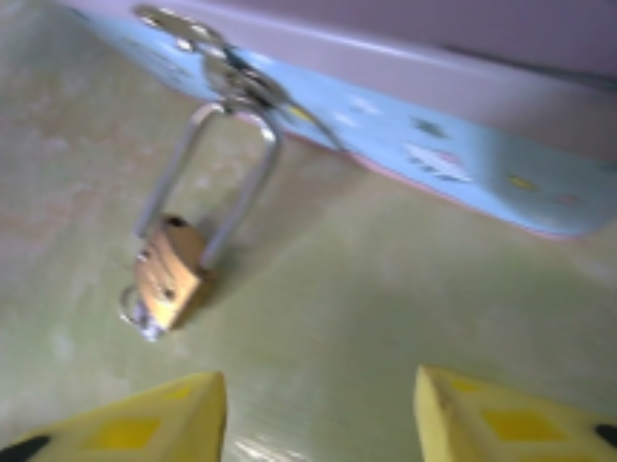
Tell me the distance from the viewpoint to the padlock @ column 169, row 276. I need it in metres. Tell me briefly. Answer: That's 0.13 m.
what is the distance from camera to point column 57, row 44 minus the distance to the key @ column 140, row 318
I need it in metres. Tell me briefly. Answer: It's 0.07 m deeper.
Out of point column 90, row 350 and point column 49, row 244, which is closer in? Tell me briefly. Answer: Going with point column 90, row 350.
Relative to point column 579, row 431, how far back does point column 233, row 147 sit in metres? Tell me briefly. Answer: Estimated 0.09 m.
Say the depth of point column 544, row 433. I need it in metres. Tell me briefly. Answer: About 0.07 m from the camera.
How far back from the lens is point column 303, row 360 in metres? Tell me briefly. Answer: That's 0.12 m.
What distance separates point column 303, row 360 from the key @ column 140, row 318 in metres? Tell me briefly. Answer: Around 0.07 m, point to point.
